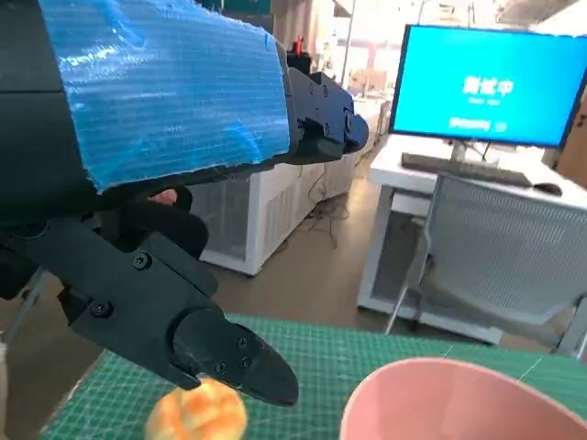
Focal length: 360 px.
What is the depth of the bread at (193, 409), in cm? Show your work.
True span ≈ 7.3 cm
Edges: (153, 409), (245, 409)
Span in pixels = 245 − 153 = 92 px
Depth = focal length × true span ÷ span in pixels = 360 × 7.3 ÷ 92 = 28.6 cm
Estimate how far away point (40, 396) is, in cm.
115.2
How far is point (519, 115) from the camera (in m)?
1.185
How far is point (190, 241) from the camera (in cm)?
120.1
